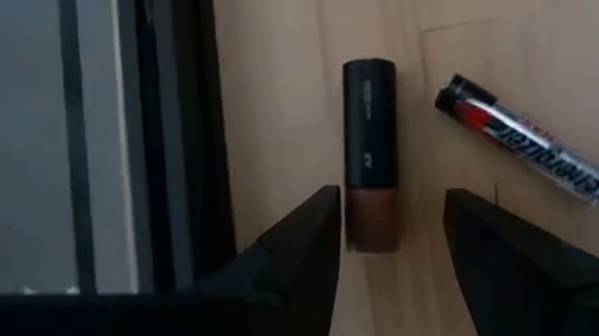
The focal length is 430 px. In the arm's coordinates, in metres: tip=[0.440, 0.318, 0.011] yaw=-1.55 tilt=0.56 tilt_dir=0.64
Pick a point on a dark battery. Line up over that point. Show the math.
Dark battery: at (371, 153)
Where the gripper would land: (391, 205)
Offset right in the image ≈ -0.002 m
Offset up in the image ≈ 0.013 m
Image right, in the arm's axes = (cos(yaw), sin(yaw)) = (cos(-1.55), sin(-1.55)) = (0.021, -1.000)
Image up, in the arm's axes = (-sin(yaw), cos(yaw)) = (1.000, 0.021)
Move = offset right × image right + offset up × image up = -0.002 × (0.021, -1.000) + 0.013 × (1.000, 0.021) = (0.013, 0.002) m
Target = tip + move = (0.440, 0.318) + (0.013, 0.002) = (0.453, 0.320) m
Distance to move = √(0.013² + 0.002²) = 0.013 m
Lined up before moving (within 0.02 m)? 0.013 < 0.02, so yes
